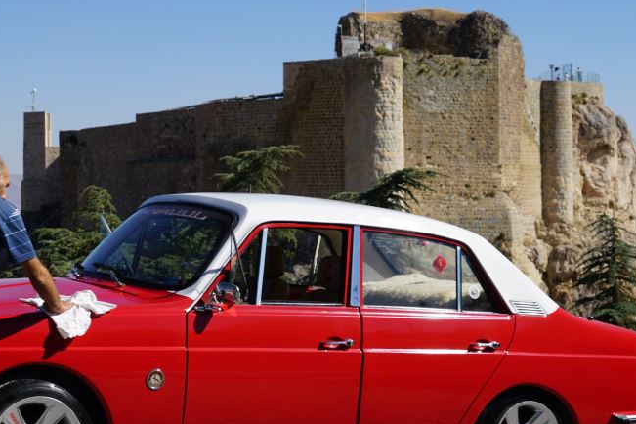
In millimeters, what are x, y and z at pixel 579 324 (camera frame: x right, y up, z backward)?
(1507, -650, -6524)

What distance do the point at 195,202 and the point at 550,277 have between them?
103ft

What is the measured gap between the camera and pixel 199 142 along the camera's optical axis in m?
36.8

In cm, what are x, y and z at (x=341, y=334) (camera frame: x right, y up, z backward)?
(12, -64, -579)

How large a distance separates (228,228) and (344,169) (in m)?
27.7

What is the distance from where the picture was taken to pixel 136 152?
4255 cm

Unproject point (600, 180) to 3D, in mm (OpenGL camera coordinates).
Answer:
(10415, 1189, -41697)

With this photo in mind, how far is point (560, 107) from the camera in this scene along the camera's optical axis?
39532 mm

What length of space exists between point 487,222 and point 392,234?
28447 millimetres

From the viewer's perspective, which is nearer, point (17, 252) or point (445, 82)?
point (17, 252)

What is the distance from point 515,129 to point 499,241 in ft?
13.5

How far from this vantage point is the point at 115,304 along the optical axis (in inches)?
212

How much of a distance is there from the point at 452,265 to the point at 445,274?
74 millimetres

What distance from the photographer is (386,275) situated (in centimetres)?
610

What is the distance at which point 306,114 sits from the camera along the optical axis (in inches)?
1350

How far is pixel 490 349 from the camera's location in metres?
6.19

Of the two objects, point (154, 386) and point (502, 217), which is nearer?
point (154, 386)

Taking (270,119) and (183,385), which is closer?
(183,385)

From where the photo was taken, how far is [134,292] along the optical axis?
5.65 m

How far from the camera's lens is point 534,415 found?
6408mm

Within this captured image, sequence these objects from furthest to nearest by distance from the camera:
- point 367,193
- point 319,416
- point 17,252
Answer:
point 367,193, point 319,416, point 17,252

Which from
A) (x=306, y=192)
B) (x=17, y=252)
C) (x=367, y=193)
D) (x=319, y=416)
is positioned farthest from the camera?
(x=306, y=192)

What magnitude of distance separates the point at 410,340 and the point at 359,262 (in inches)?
19.7
